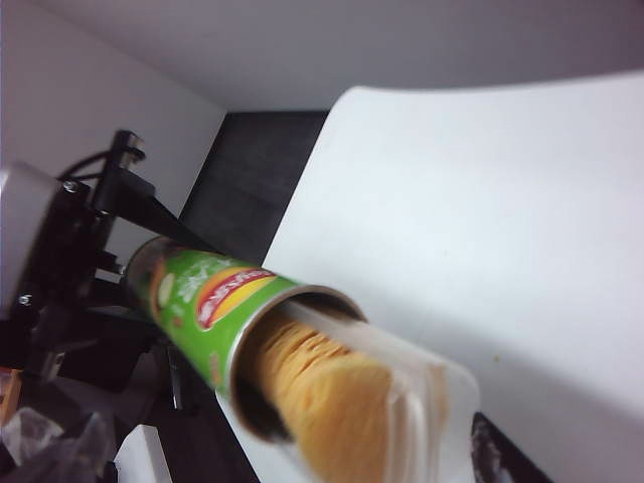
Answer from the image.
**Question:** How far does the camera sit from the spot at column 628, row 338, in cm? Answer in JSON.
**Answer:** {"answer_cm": 26.0}

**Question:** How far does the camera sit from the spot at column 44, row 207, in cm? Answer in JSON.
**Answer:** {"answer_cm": 22.6}

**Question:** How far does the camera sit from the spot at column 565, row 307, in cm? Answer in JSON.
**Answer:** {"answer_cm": 29.5}

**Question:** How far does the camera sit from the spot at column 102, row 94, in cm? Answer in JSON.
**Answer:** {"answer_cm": 291.6}

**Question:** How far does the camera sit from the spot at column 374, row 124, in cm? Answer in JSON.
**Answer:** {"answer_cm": 56.4}

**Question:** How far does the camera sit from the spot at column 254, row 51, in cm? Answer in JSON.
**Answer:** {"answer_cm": 183.4}

